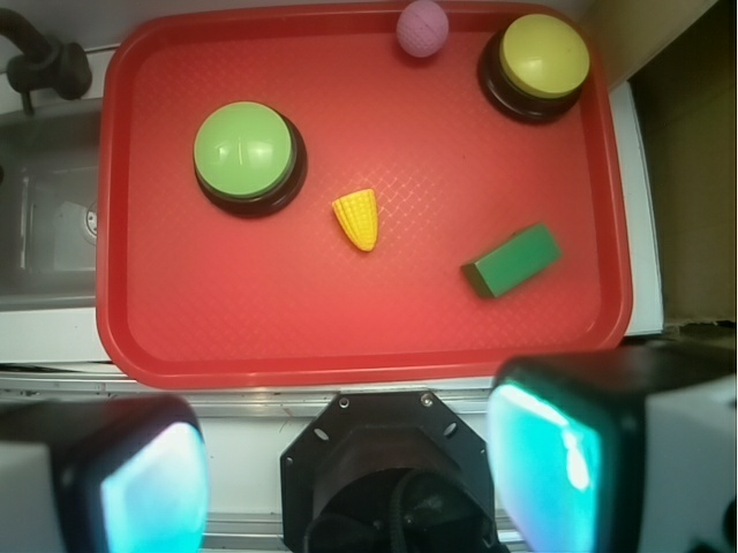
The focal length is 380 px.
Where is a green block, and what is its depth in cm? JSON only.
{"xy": [511, 262], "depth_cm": 26.8}
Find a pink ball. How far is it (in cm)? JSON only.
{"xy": [422, 28], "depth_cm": 27.7}
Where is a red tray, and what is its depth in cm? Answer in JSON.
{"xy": [347, 334], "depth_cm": 28.7}
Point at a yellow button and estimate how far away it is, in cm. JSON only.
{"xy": [543, 57], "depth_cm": 27.3}
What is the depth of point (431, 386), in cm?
28.2
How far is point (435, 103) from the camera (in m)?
0.304
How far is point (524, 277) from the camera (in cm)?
26.9
